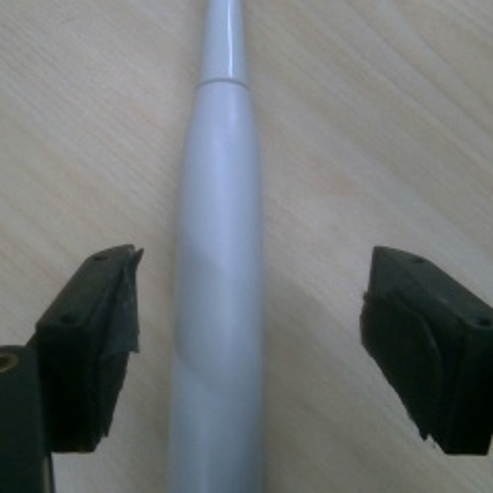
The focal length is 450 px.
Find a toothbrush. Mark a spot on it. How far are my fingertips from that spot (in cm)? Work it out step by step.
Where the fingertips would meet: at (246, 272), depth ≈ 11.2 cm
Toothbrush: at (216, 426), depth ≈ 11.6 cm
Forward = object depth − fingertip depth = 11.6 − 11.2 = 0.4 cm
Right of the fingertips ≈ -0.7 cm
Down from the fingertips ≈ 4.0 cm
Straight-line distance = √(forward² + right² + down²) = √(0.4² + (-0.7)² + 4.0²) = 4.1 cm
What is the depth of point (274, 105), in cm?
15.2
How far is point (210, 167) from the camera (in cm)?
12.9
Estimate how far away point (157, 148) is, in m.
0.150
